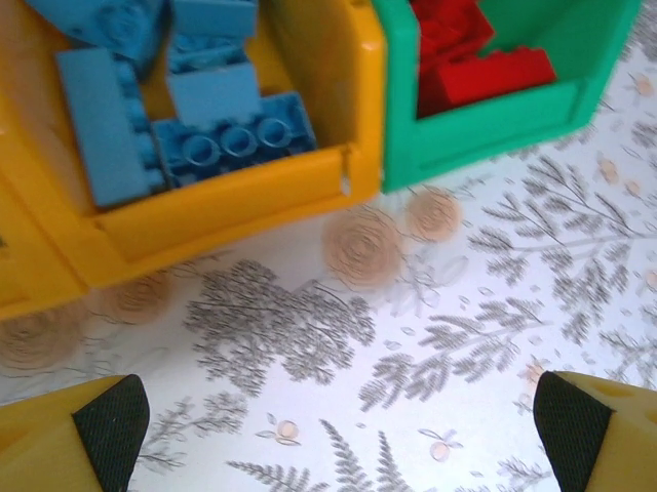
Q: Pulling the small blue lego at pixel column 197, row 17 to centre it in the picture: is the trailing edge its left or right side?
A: left
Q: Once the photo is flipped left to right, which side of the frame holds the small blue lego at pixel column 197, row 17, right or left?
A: right
